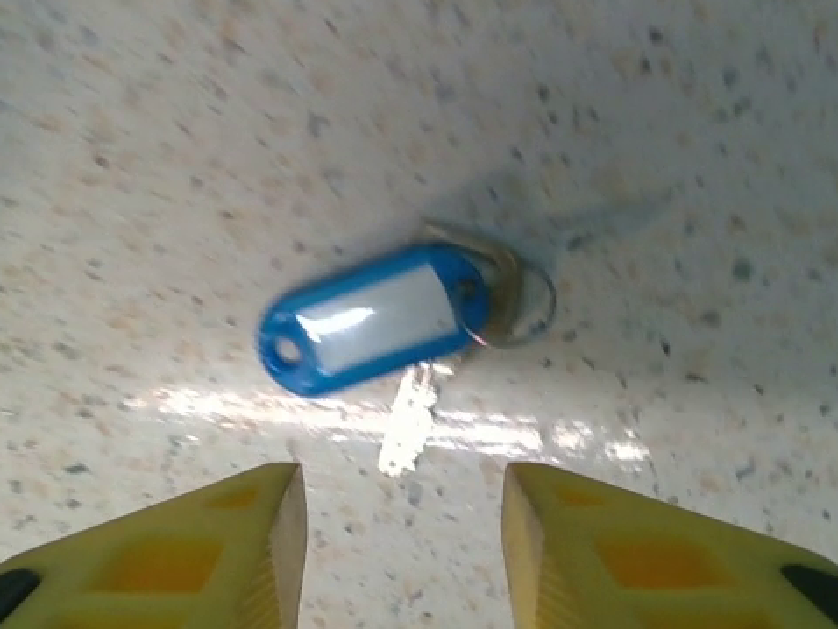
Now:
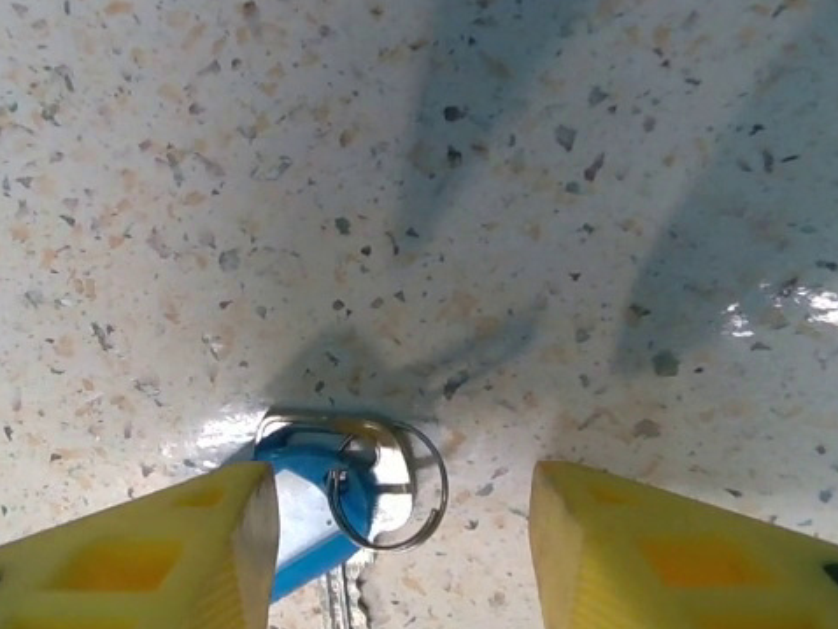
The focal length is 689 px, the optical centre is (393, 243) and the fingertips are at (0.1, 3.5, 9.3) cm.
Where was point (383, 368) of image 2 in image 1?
[529, 213]
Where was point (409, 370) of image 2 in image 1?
[549, 220]
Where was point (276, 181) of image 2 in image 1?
[506, 46]
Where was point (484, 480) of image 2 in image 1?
[572, 329]
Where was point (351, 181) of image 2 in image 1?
[562, 61]
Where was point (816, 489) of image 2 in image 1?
[819, 403]
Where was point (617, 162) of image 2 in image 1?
[760, 105]
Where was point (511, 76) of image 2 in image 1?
[707, 21]
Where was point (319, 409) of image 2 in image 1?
[468, 233]
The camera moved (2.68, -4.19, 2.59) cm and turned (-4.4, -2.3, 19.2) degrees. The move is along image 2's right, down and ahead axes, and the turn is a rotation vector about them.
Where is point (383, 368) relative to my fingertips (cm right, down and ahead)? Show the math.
In image 1: (529, 213)
Lens distortion: small
Without the rotation = (529, 213) rotated by (4.4, 2.3, -19.2) degrees = (532, 112)
Parallax in y = 112 - 368 = -256 px
Pixels from centre = 112 - 243 = -131 px
Depth = (focal length * move down - pixels from centre * move ahead) / parallax = (689 * (-4.19) - (-131) * 2.59) / (-256) = (-2886.91 - (-339.29)) / (-256) = -2547.62 / (-256) = 10.0 cm
Right of the camera = (x - centre x) * depth / focal length = (383 - 393) * 10.0 / 689 = -0.1 cm
Down from the camera = (y - centre y) * depth / focal length = (368 - 243) * 10.0 / 689 = 1.8 cm
Offset = (right, down, depth) - fingertips = (-0.1, 1.8, 10.0) - (0.1, 3.5, 9.3) = (-0.2, -1.7, 0.7) cm
Between the fingers? maybe
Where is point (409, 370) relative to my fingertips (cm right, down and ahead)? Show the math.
In image 1: (549, 220)
Lens distortion: small
Without the rotation = (549, 220) rotated by (4.4, 2.3, -19.2) degrees = (554, 112)
Parallax in y = 112 - 370 = -258 px
Pixels from centre = 112 - 243 = -131 px
Depth = (focal length * move down - pixels from centre * move ahead) / parallax = (689 * (-4.19) - (-131) * 2.59) / (-258) = (-2886.91 - (-339.29)) / (-258) = -2547.62 / (-258) = 9.9 cm
Right of the camera = (x - centre x) * depth / focal length = (409 - 393) * 9.9 / 689 = 0.2 cm
Down from the camera = (y - centre y) * depth / focal length = (370 - 243) * 9.9 / 689 = 1.8 cm
Offset = (right, down, depth) - fingertips = (0.2, 1.8, 9.9) - (0.1, 3.5, 9.3) = (0.1, -1.7, 0.6) cm
Between the fingers? maybe
